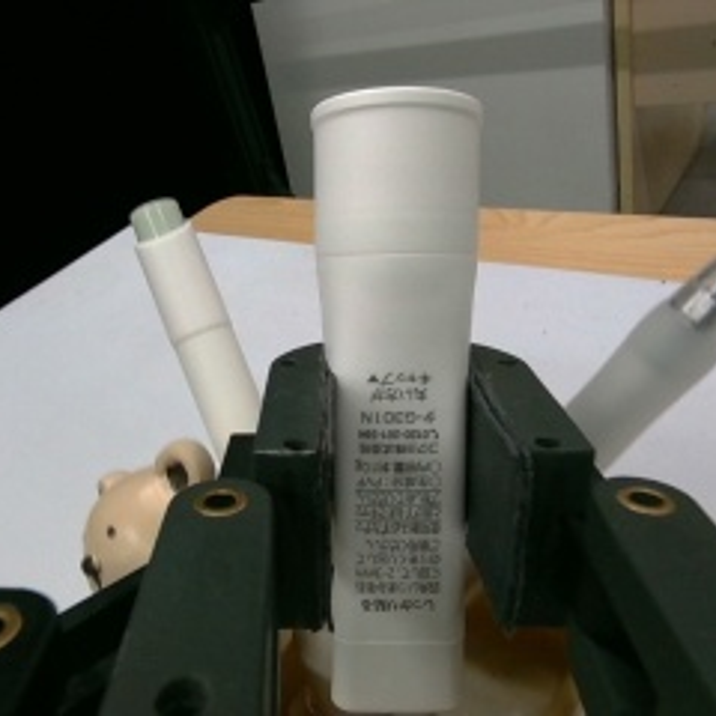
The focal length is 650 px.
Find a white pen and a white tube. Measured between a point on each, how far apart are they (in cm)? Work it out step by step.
White pen: at (672, 350), depth ≈ 8.7 cm
White tube: at (395, 132), depth ≈ 8.2 cm
Difference in the image plane ≈ 4.7 cm
Depth difference = 8.7 - 8.2 = 0.5 cm
Distance = √(difference in the image plane² + depth difference²) = √(4.7² + 0.5²) = 4.7 cm
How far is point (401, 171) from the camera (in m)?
0.083
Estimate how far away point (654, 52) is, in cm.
115.9
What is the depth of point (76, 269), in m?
0.485
